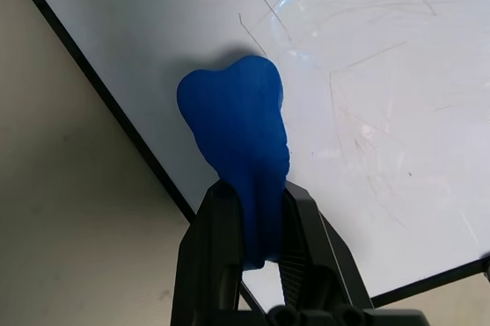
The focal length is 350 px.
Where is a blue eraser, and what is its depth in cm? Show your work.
Pixel: (230, 105)
Endpoints: (220, 70), (282, 224)
Size in pixels = √((282 − 220)² + (224 − 70)²) = 166 px
Actual size ≈ 5.3 cm
Distance = focal length × actual size / size in pixels = 350 × 5.3 / 166 = 11.2 cm
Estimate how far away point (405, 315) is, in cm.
6.6
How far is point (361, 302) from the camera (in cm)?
7.9
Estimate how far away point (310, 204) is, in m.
0.10
